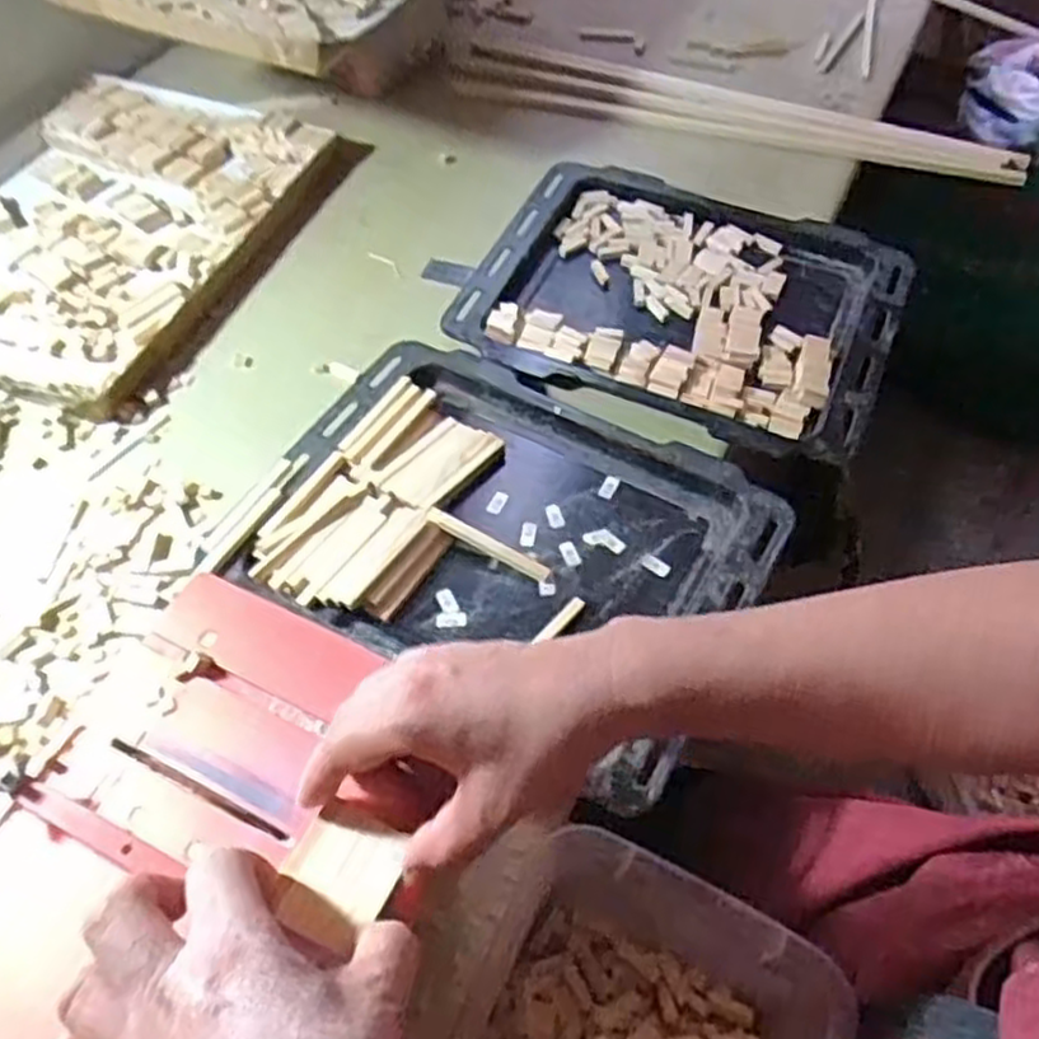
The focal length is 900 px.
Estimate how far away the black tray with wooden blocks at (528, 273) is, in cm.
79.1
